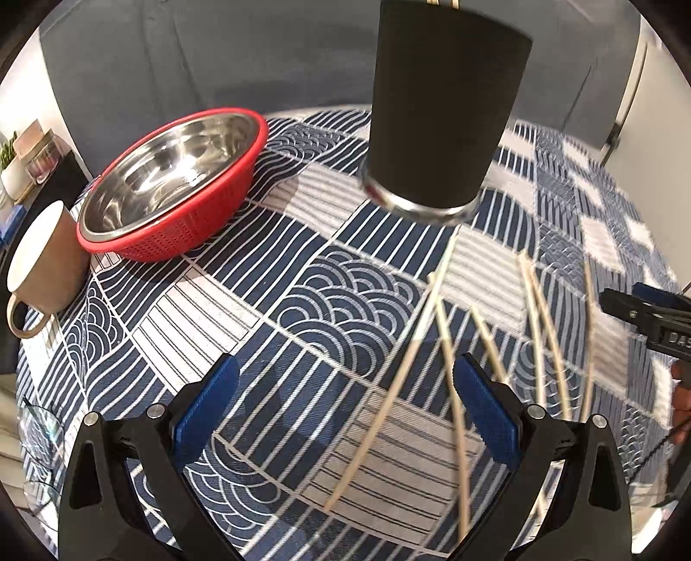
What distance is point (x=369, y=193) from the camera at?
21.8 cm
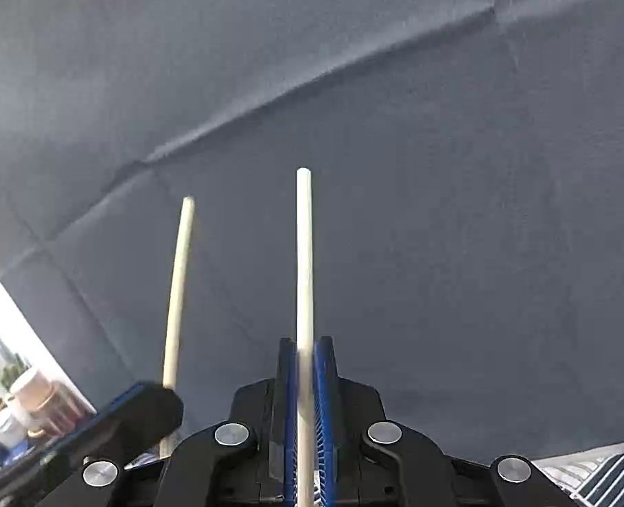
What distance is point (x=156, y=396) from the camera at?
13.2 cm
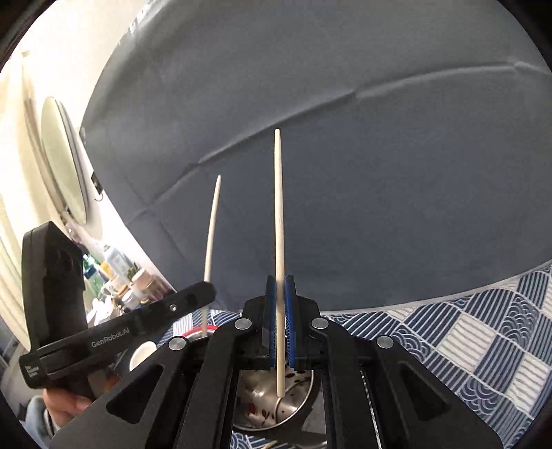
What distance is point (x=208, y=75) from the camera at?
18.9 cm
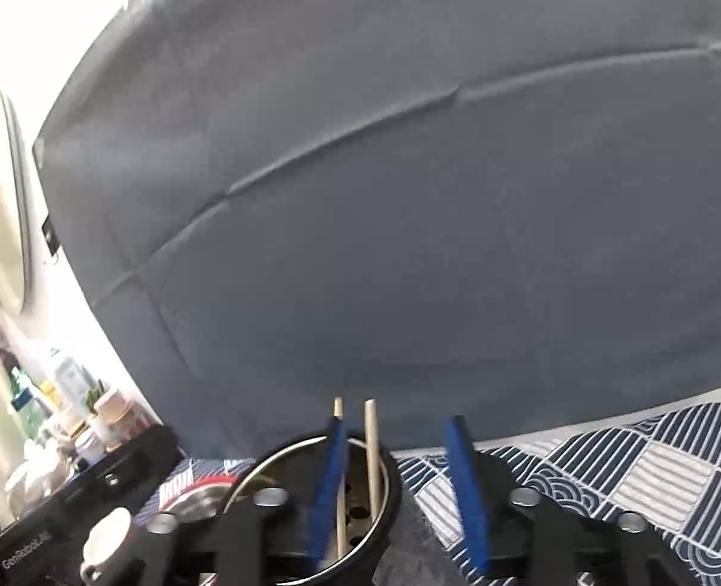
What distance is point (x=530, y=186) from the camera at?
23.2 cm
